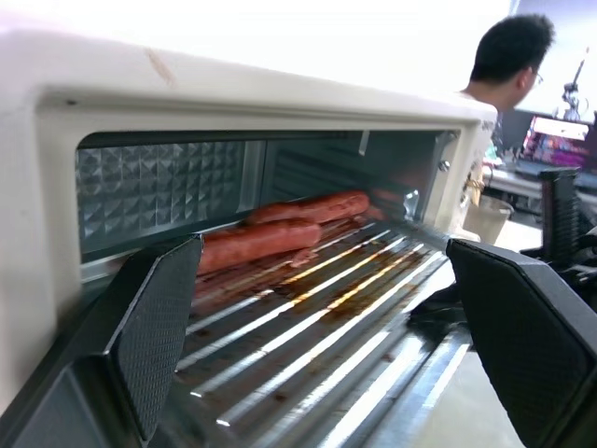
Q: I want to know how far pixel (58, 35) is from pixel (241, 354). (in mm) Just the number.
A: 155
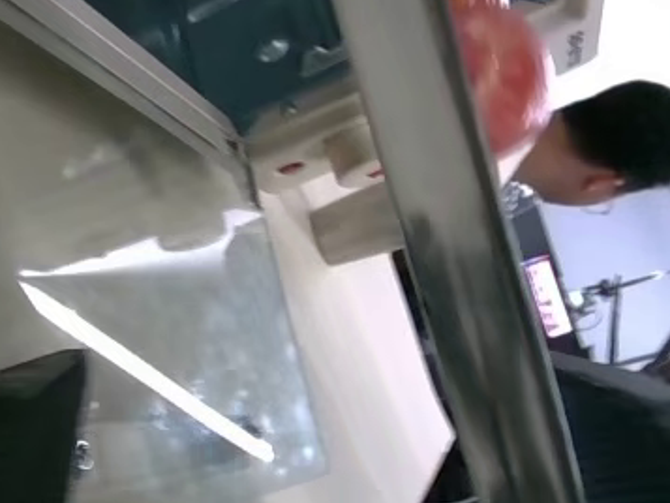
Q: I want to know how far pixel (389, 124) is from pixel (235, 160). (in mm) Just the number.
A: 294
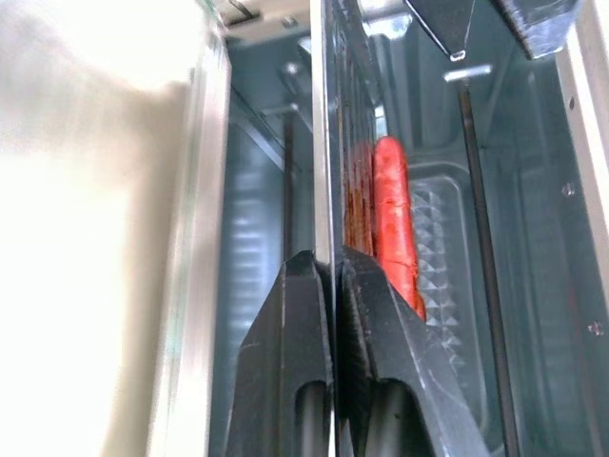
Q: I want to know how far pixel (403, 305) is from pixel (578, 121). (in mm) Just the number.
A: 118
